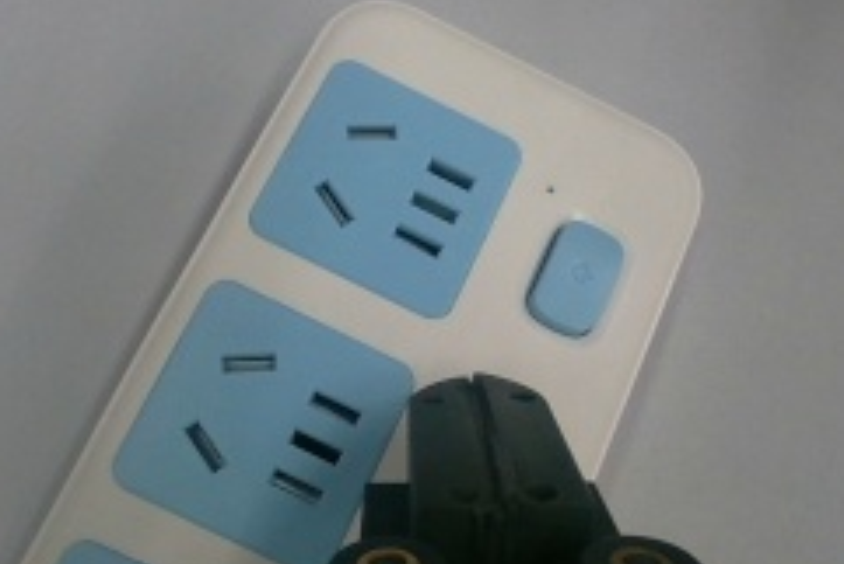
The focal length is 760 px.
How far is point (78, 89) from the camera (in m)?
0.148
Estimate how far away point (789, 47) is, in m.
0.168
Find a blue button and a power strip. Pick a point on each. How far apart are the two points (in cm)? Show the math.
Blue button: pixel (576, 274), depth ≈ 12.0 cm
Power strip: pixel (446, 239), depth ≈ 12.0 cm
Offset in the image plane ≈ 2.1 cm
Depth offset = 12.0 - 12.0 = 0.0 cm
Straight-line distance = √(offset in the image plane² + depth offset²) = √(2.1² + 0.0²) = 2.1 cm
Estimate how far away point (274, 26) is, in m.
0.155
